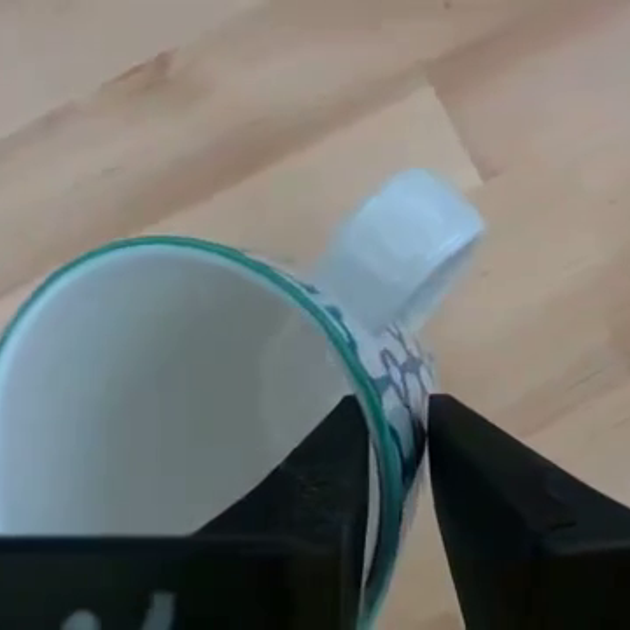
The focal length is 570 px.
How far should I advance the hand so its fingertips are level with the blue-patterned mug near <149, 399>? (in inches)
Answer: 1.0 in
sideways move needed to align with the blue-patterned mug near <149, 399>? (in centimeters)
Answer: left by 5.8 cm
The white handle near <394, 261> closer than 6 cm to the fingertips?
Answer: yes
